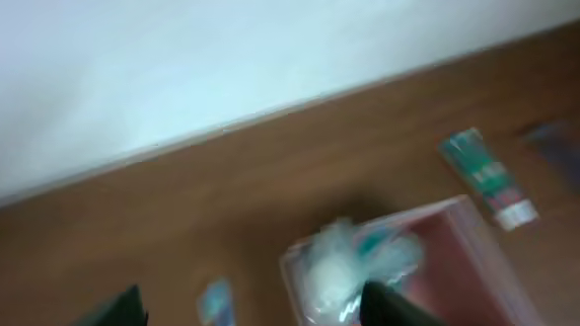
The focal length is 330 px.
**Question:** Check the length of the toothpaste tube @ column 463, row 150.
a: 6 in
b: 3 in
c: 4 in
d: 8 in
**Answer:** a

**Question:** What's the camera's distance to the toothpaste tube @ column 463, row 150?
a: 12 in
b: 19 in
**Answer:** b

